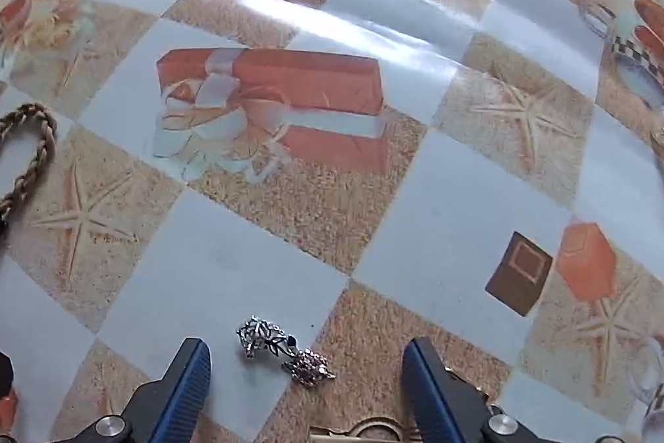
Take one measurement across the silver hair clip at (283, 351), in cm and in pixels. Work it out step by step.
Real size ≈ 3.5 cm
Edges: (236, 329), (335, 376)
Size in pixels = √((335 - 236)² + (376 - 329)²) = 110 px
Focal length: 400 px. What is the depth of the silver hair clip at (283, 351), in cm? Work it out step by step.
Distance from the camera = focal length · real size / size in pixels = 400 · 3.5 / 110 = 12.7 cm
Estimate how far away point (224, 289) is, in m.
0.132
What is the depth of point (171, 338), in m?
0.129
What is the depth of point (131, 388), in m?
0.125
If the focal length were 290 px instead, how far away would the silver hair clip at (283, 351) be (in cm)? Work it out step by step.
Distance from the camera = focal length · real size / size in pixels = 290 · 3.5 / 110 = 9.2 cm
